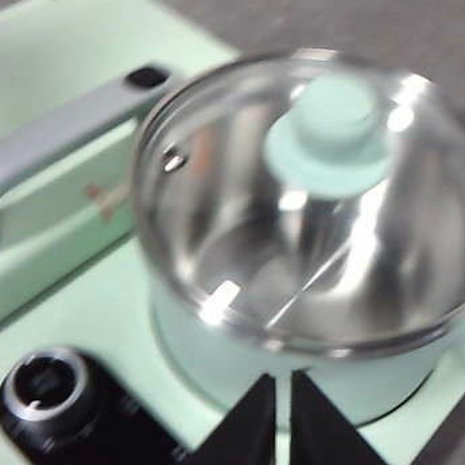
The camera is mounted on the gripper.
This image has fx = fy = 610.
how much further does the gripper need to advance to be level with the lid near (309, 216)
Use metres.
0.181 m
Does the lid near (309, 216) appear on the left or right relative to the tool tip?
right
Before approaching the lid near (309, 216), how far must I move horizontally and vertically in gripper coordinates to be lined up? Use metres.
right 0.014 m / down 0.022 m
